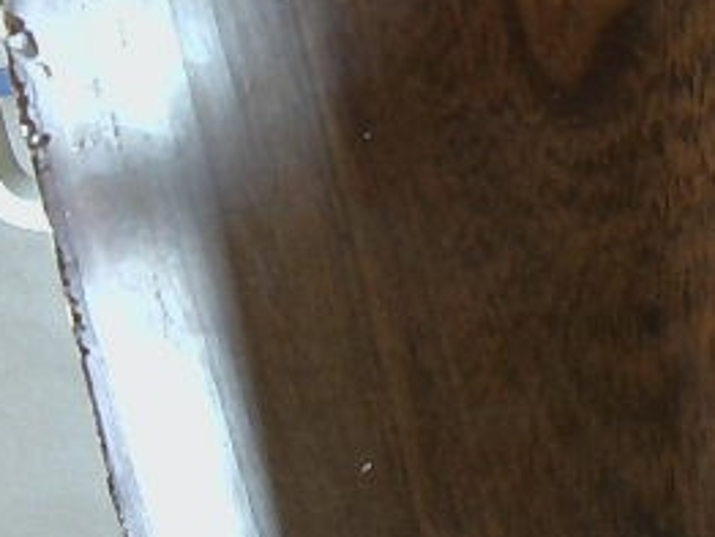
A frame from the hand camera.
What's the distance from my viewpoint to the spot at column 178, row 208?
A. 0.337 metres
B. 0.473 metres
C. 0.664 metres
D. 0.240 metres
D
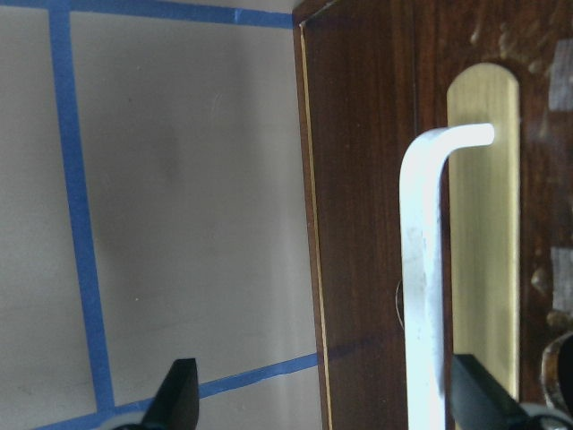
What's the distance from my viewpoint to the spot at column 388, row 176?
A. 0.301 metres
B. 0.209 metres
B
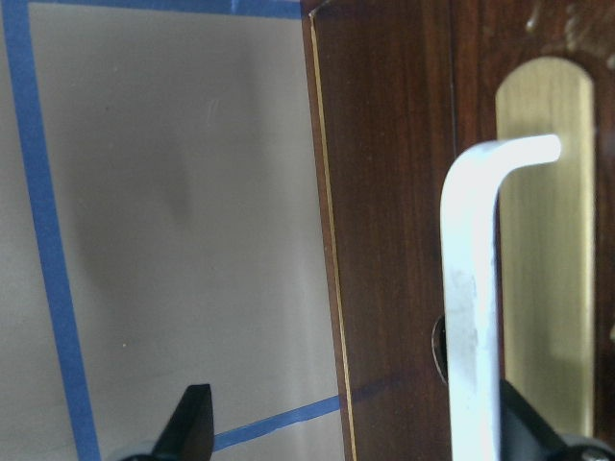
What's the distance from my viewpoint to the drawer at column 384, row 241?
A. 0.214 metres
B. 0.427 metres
A
